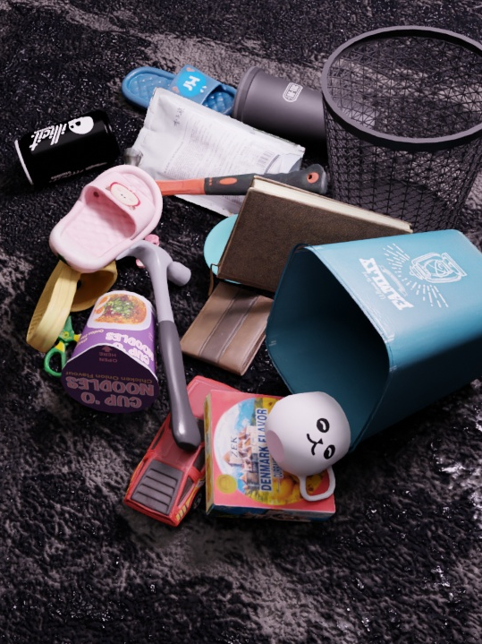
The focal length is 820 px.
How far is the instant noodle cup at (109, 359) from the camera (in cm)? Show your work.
Edges: (112, 290), (112, 413)
Actual span parallel to the image plane ≈ 15.6 cm
Span in pixels = 413 - 290 = 123 px
Depth = focal length × actual span / span in pixels = 820 × 15.6 / 123 = 104.0 cm
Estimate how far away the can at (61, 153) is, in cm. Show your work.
Edges: (21, 164), (113, 133)
Actual span parallel to the image plane ≈ 15.0 cm
Span in pixels = √((113 - 21)² + (164 - 133)²) = 97 px
Depth = focal length × actual span / span in pixels = 820 × 15.0 / 97 = 126.8 cm
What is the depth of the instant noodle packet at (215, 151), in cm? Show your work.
Edges: (150, 104), (300, 167)
Actual span parallel to the image plane ≈ 24.3 cm
Span in pixels = √((300 - 150)² + (167 - 104)²) = 163 px
Depth = focal length × actual span / span in pixels = 820 × 24.3 / 163 = 122.2 cm
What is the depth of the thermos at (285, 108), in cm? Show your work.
Edges: (237, 90), (326, 125)
Actual span parallel to the image plane ≈ 14.4 cm
Span in pixels = √((326 - 237)² + (125 - 90)²) = 96 px
Depth = focal length × actual span / span in pixels = 820 × 14.4 / 96 = 123.0 cm
